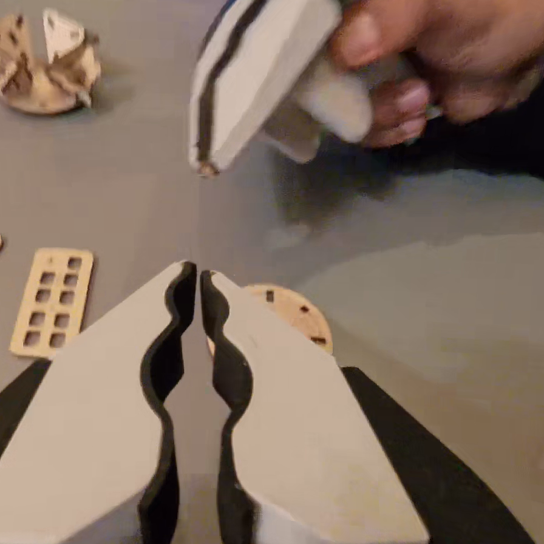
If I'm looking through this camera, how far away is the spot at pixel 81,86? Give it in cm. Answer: 25.8 cm.
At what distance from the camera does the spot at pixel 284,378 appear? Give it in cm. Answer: 9.2 cm.
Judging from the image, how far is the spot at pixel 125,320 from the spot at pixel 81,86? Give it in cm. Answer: 20.1 cm.
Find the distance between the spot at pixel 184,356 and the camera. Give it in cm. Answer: 19.2 cm.
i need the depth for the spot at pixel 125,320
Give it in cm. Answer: 10.4 cm.
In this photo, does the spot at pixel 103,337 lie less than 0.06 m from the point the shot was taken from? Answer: No.
